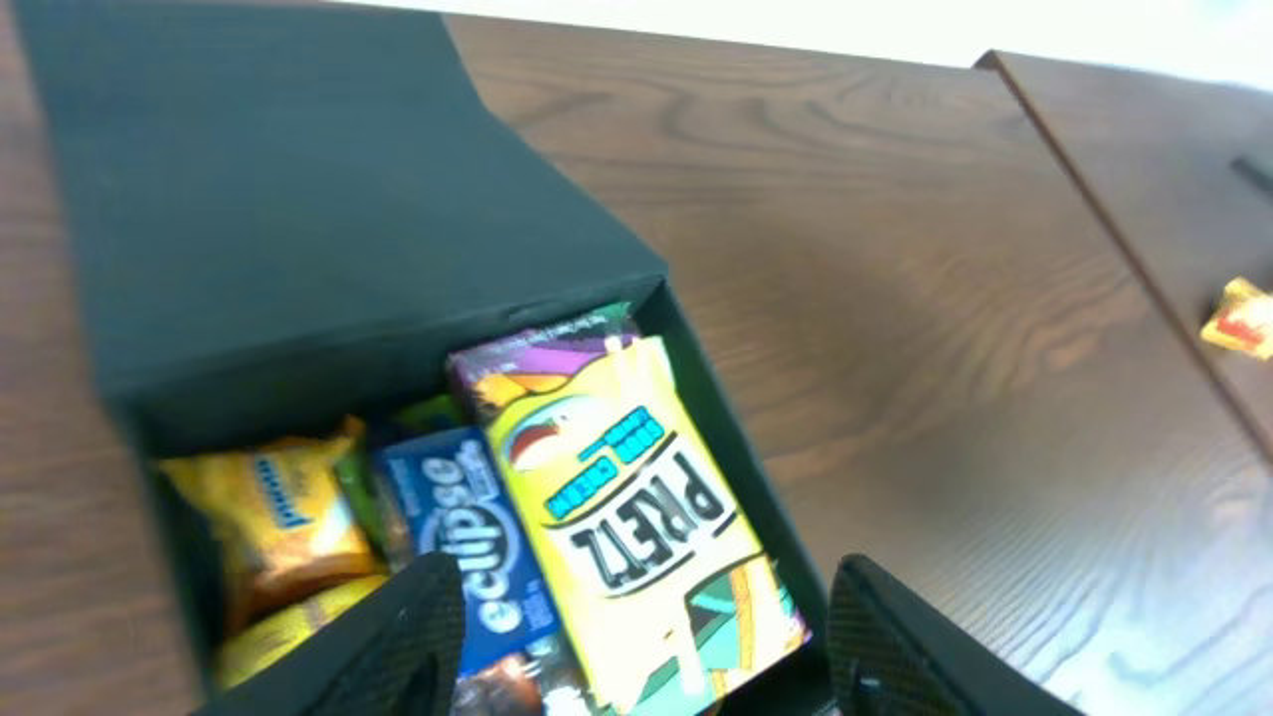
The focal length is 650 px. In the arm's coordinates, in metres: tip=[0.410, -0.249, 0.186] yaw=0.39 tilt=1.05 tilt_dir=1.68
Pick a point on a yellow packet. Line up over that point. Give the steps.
Yellow packet: pixel (275, 635)
Going straight down, the gripper lands at: (412, 673)
Offset right in the image ~ -0.049 m
Offset up in the image ~ 0.005 m
Image right, in the arm's axes = (cos(yaw), sin(yaw)) = (cos(0.39), sin(0.39)) = (0.925, 0.380)
Image up, in the arm's axes = (-sin(yaw), cos(yaw)) = (-0.380, 0.925)
Move = offset right * image right + offset up * image up = -0.049 * (0.925, 0.380) + 0.005 * (-0.380, 0.925) = (-0.047, -0.014) m
New position = tip + move = (0.410, -0.249) + (-0.047, -0.014) = (0.363, -0.263) m
Length of the move = sqrt((-0.047)**2 + (-0.014)**2) = 0.049 m
Lined up before moving (within 0.02 m)? 0.049 >= 0.02, so no
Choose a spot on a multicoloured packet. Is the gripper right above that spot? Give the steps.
Multicoloured packet: pixel (673, 599)
Going straight down, the gripper lands at: (412, 673)
Offset right in the image ~ 0.070 m
Offset up in the image ~ 0.021 m
Image right, in the arm's axes = (cos(yaw), sin(yaw)) = (cos(0.39), sin(0.39)) = (0.925, 0.380)
Image up, in the arm's axes = (-sin(yaw), cos(yaw)) = (-0.380, 0.925)
Move = offset right * image right + offset up * image up = 0.070 * (0.925, 0.380) + 0.021 * (-0.380, 0.925) = (0.057, 0.046) m
New position = tip + move = (0.410, -0.249) + (0.057, 0.046) = (0.467, -0.203) m
Length of the move = sqrt(0.057**2 + 0.046**2) = 0.073 m
Lined up (within 0.02 m)? 0.073 >= 0.02, so no
